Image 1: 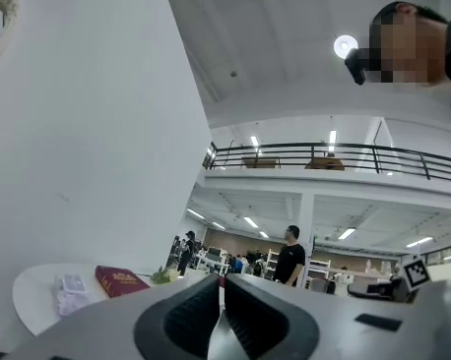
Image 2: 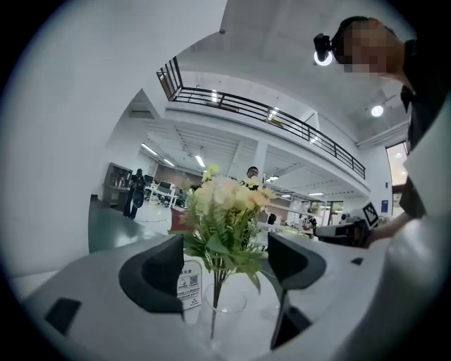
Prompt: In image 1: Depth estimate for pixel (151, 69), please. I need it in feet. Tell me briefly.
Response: Depth: 2.7 feet.

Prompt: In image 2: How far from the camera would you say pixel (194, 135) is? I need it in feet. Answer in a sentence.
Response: It's about 9.9 feet away.

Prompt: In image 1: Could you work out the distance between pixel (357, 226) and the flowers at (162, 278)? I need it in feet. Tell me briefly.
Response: Just about 15.3 feet.

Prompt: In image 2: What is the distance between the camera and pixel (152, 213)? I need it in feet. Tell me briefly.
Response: 11.4 feet from the camera.

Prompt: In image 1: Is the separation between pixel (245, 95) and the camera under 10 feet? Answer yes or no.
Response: no

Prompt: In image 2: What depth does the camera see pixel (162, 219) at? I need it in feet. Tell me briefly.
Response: 10.7 feet, roughly.

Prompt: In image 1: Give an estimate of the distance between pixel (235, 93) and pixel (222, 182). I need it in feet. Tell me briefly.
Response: Close to 12.1 feet.

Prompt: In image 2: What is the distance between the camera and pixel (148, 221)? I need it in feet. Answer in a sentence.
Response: I'd say 8.7 feet.

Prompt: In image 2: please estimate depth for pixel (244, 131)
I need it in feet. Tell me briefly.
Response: Around 7.0 feet.

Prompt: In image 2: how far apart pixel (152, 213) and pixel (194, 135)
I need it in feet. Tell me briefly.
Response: Around 10.6 feet.

